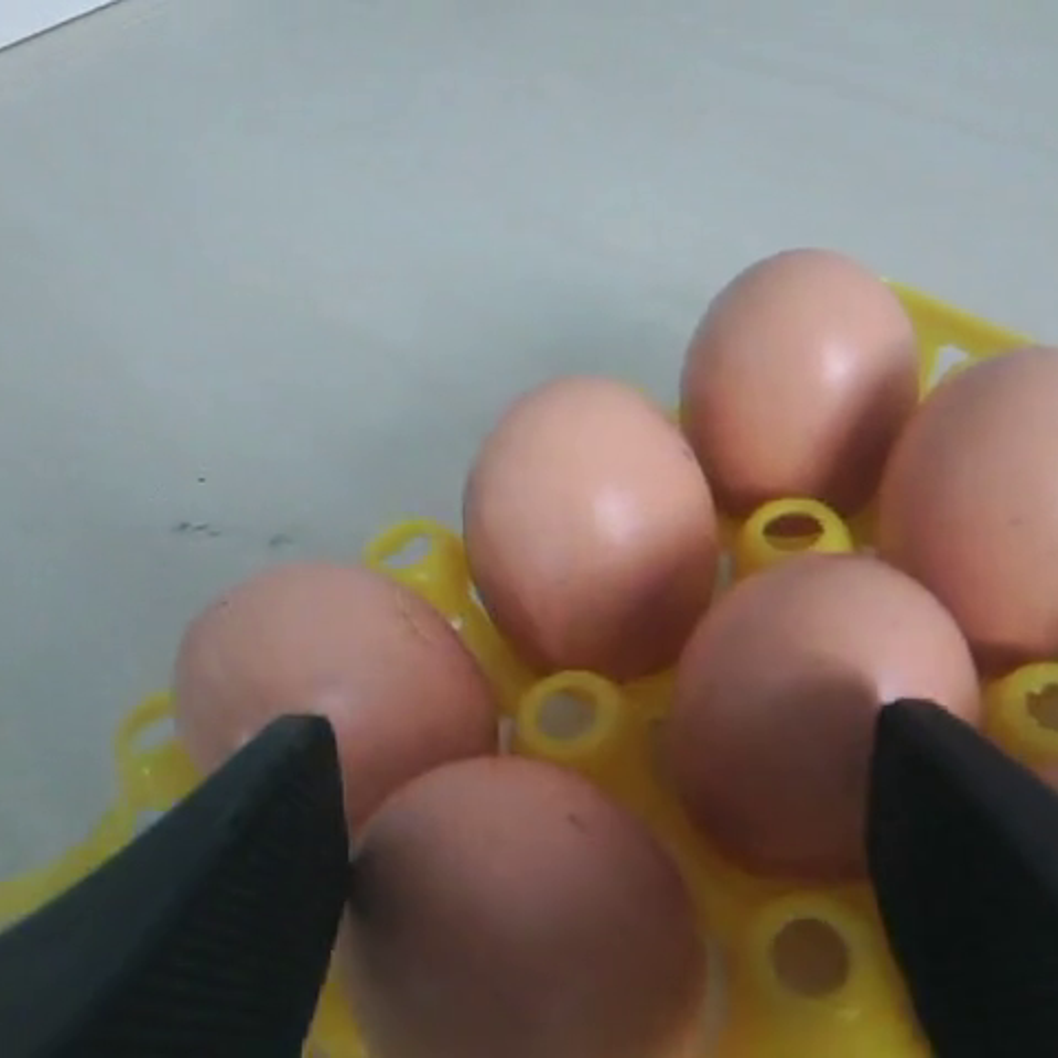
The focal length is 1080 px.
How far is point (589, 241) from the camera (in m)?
0.34
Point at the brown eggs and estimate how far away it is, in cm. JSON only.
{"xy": [585, 519], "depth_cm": 16.6}
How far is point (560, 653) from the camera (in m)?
0.17
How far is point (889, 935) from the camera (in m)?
0.11
